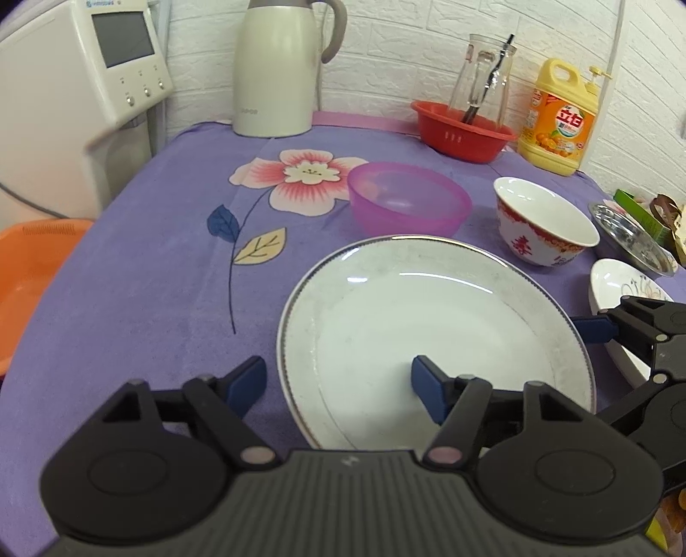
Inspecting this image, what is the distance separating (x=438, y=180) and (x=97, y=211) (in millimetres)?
469

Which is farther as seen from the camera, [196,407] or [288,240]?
[288,240]

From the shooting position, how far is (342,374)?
0.147 meters

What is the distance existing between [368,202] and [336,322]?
92mm

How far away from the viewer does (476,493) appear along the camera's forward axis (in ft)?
0.157

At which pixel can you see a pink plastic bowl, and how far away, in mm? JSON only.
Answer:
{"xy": [407, 199], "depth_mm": 287}

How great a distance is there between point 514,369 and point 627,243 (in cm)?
31.4

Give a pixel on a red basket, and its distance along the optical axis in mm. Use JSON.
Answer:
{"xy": [463, 133], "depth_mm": 407}

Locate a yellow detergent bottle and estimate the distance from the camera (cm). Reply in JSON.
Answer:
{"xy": [557, 118], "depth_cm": 45.6}

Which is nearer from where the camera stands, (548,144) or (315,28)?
(315,28)

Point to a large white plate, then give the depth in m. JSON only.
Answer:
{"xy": [433, 326], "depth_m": 0.178}

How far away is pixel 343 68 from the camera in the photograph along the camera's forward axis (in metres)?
0.479

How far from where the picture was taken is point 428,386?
12.0cm

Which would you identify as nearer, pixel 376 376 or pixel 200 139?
pixel 376 376

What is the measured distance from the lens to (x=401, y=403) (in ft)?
0.469

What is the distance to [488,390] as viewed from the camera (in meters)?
0.089

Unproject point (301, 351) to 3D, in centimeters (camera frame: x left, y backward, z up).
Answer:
(2.4, -14.2, -3.0)

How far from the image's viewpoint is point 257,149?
1.233 ft

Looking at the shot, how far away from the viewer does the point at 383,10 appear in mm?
404

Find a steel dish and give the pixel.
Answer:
[630, 240]

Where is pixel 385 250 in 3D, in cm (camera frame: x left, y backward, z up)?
(-1.9, -19.3, 2.1)

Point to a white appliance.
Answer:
[81,77]

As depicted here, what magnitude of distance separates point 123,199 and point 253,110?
231 millimetres
